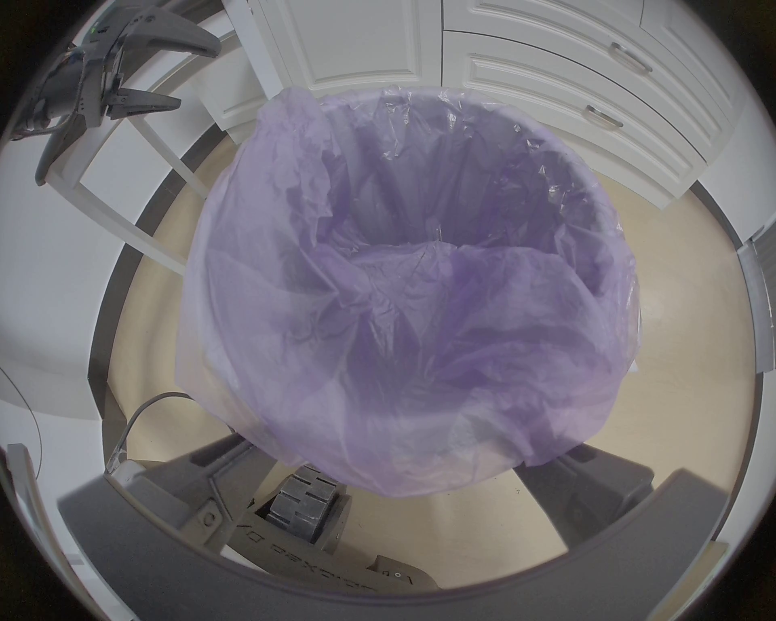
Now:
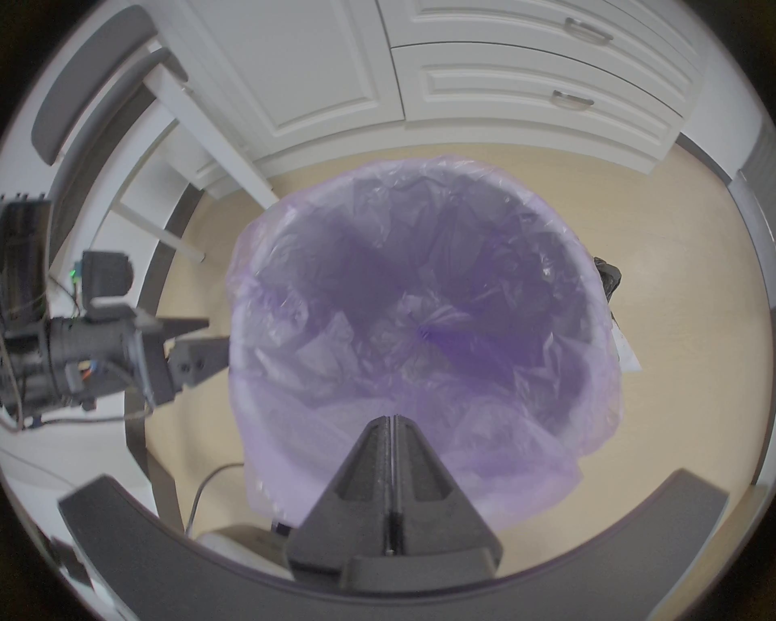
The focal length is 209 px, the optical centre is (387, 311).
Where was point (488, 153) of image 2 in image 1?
hidden
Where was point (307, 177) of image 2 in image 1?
hidden
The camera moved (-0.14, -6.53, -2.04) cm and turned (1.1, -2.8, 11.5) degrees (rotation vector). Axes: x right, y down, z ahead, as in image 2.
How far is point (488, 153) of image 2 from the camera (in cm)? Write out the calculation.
Same point in image 1: hidden, so can't triangulate
Estimated depth ~ 42.0 cm
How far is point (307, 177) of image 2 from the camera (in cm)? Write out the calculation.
Same point in image 1: hidden, so can't triangulate
Estimated depth ~ 53.2 cm
